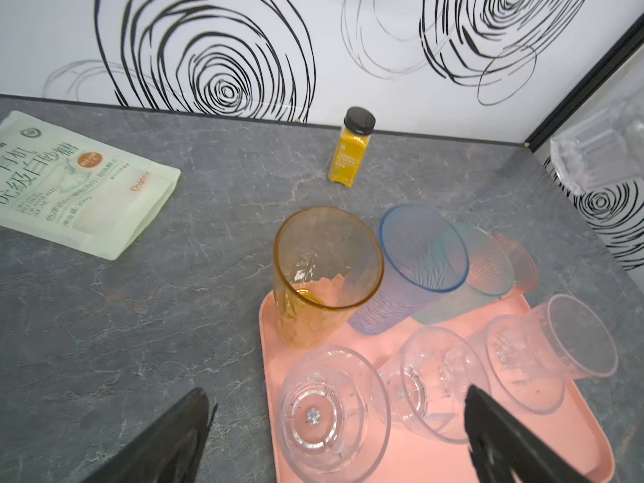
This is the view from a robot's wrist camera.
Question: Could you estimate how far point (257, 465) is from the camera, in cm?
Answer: It's 23.9 cm away.

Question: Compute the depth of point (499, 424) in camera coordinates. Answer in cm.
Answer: Depth: 7.1 cm.

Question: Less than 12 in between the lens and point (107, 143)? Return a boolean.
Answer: False

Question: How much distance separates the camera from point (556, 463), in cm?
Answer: 5.7 cm or so.

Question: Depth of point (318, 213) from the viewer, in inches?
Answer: It's roughly 8.5 in from the lens.

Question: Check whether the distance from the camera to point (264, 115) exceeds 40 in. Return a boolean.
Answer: False

